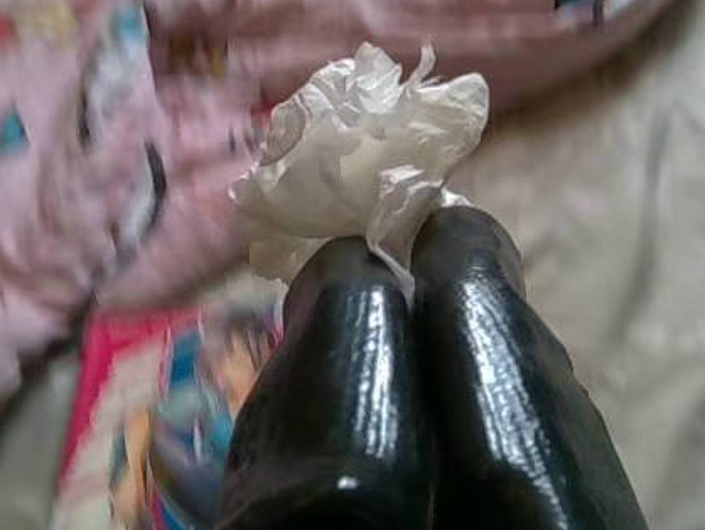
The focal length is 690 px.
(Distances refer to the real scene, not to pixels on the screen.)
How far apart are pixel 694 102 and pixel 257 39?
0.304 m

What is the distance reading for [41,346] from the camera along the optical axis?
12.57 inches

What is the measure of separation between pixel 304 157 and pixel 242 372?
0.244 meters

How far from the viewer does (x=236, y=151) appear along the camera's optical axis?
1.291 ft

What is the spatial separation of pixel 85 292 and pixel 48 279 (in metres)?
0.019

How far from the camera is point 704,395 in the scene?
0.318 meters

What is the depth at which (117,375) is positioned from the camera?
32.6 centimetres

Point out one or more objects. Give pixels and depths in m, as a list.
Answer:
- crumpled white tissue (365,146): 0.093 m

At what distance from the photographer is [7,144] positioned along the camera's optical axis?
0.392 metres

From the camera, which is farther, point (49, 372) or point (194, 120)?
point (194, 120)

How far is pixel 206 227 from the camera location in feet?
1.205

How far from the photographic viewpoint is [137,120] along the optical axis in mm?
384

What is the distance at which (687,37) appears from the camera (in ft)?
1.588

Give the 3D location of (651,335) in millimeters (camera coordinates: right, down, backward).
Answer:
(154, 36, -340)

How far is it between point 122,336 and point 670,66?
1.345ft

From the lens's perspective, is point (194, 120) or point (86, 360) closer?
point (86, 360)

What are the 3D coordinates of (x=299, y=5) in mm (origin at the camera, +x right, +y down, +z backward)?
(-37, -176, -442)
